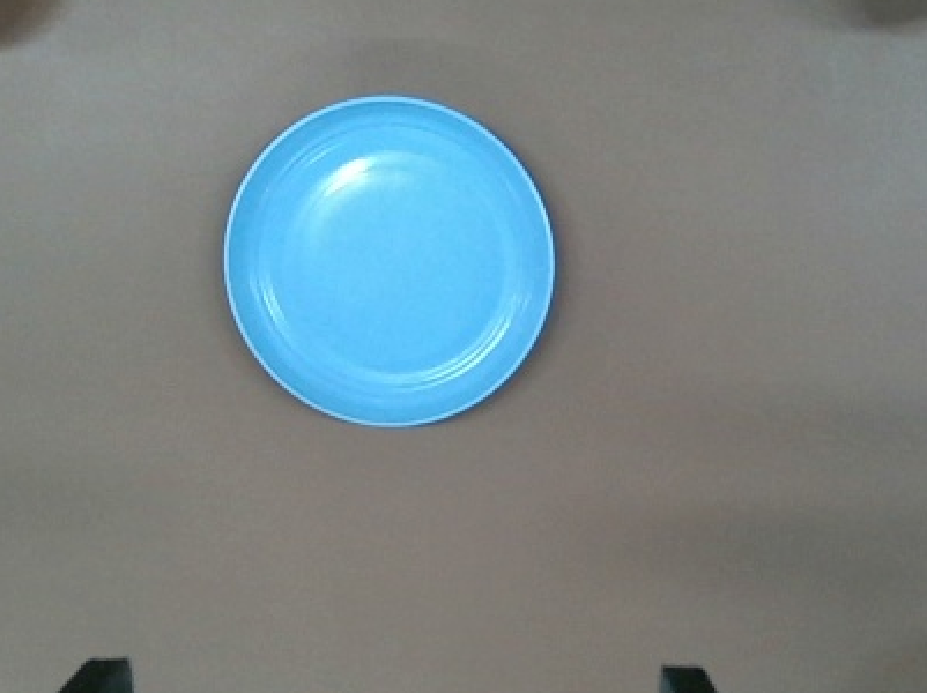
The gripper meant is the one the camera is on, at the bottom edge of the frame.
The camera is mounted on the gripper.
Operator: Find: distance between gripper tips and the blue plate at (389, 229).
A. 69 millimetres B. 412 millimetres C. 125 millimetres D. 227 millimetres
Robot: B
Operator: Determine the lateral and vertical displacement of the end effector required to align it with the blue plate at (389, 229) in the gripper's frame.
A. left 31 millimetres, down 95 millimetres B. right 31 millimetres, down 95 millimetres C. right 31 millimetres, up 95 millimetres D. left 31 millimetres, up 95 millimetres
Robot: D
